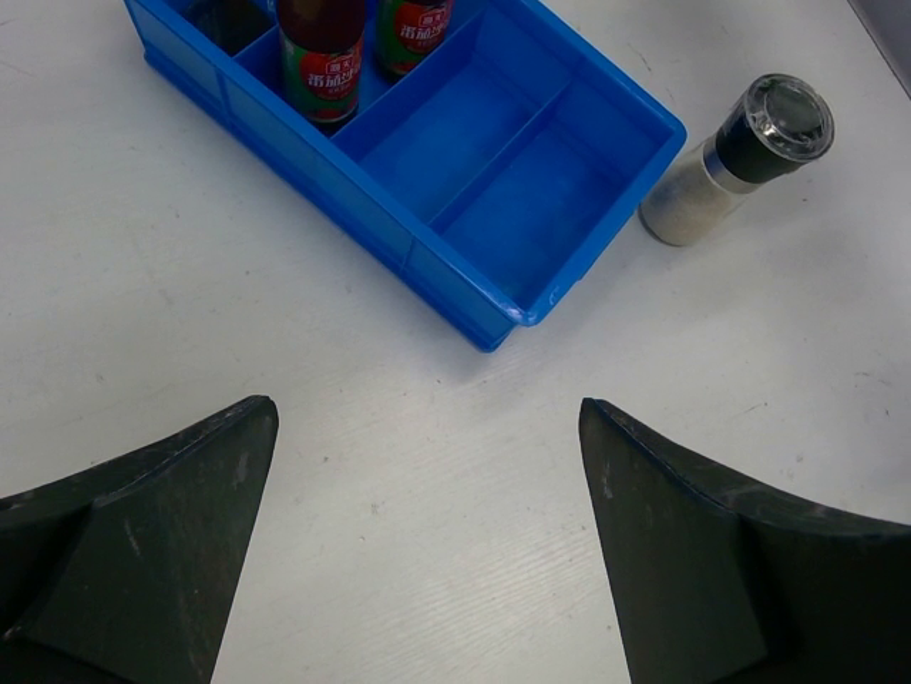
Input: What's the sideways correction so the jaws line up with the blue tray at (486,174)? Give it in centimeters. Roughly is fine.
Output: Best guess: 3 cm right.
Input: If the end effector travels 37 cm straight along where it's pointed, does it stop short of the blue tray? Yes or no?
Output: No
